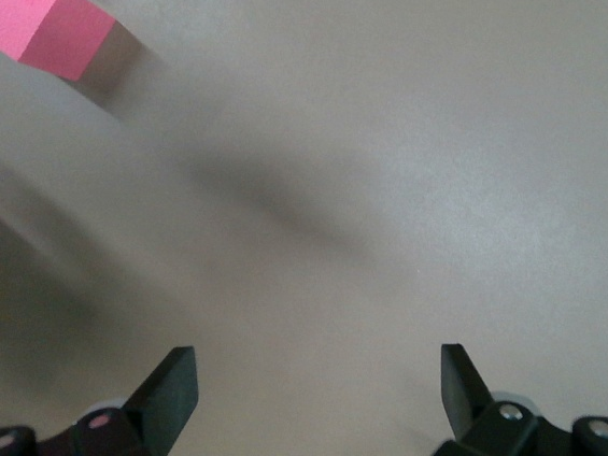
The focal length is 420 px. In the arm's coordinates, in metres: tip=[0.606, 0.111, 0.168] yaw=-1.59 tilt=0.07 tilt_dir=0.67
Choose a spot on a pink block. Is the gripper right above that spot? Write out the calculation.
Pink block: pixel (54, 31)
Going straight down, the gripper lands at: (341, 260)
Gap right in the image ≈ -0.194 m
Gap up in the image ≈ 0.170 m
Image right, in the arm's axes = (cos(yaw), sin(yaw)) = (cos(-1.59), sin(-1.59)) = (-0.019, -1.000)
Image up, in the arm's axes = (-sin(yaw), cos(yaw)) = (1.000, -0.019)
Move = gap right × image right + gap up × image up = -0.194 × (-0.019, -1.000) + 0.170 × (1.000, -0.019) = (0.174, 0.191) m
New position = tip + move = (0.606, 0.111) + (0.174, 0.191) = (0.780, 0.302) m
Distance to move = √(0.174² + 0.191²) = 0.258 m
Lined up (within 0.02 m)? 0.258 ≥ 0.02, so no
